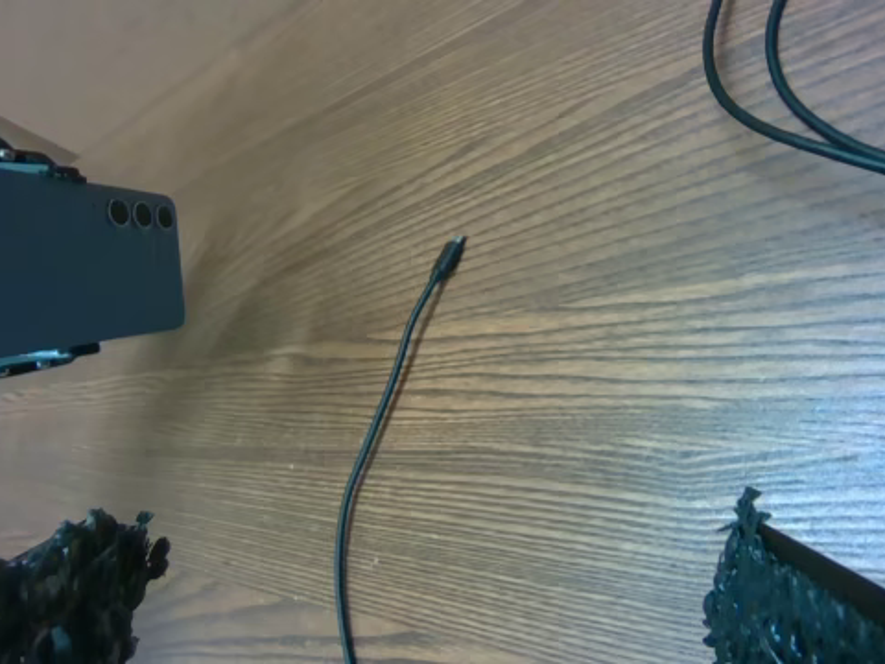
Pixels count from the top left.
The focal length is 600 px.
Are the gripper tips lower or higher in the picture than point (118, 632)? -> Higher
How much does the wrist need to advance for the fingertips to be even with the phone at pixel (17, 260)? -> 0.169 m
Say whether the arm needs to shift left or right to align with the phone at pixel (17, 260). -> Left
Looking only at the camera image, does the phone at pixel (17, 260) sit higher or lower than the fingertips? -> Higher
